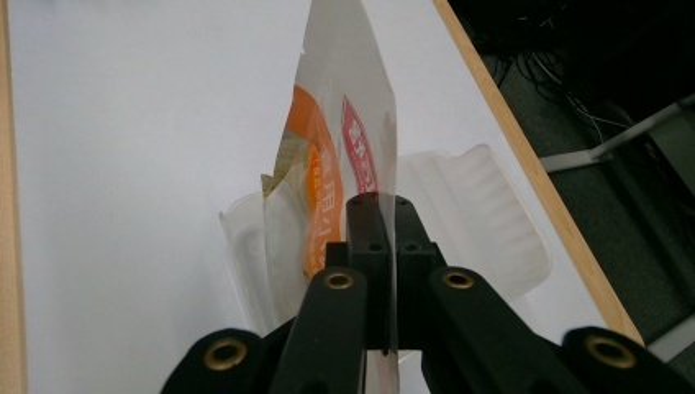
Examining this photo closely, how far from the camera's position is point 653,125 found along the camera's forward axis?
1.457 m

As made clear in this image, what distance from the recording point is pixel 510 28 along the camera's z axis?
5.287ft

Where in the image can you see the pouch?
(341, 164)

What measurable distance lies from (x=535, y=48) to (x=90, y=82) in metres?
2.030

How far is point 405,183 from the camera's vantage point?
37.4cm

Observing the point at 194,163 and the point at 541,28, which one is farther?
the point at 541,28

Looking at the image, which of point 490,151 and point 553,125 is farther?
point 553,125

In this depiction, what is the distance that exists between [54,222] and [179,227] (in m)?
0.086

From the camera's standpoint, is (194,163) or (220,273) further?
(194,163)

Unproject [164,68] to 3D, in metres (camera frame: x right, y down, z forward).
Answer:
(-0.179, -0.126, 0.348)

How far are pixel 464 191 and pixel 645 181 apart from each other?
1988 mm

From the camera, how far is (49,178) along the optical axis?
0.277 metres

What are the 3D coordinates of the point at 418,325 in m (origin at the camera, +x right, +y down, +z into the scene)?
(0.016, 0.028, 0.078)

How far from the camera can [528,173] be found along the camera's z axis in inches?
18.95

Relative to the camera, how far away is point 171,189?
30.4 centimetres

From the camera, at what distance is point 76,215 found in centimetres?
27.3

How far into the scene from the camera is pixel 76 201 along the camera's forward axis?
0.277 metres

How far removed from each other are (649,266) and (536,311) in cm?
162.5
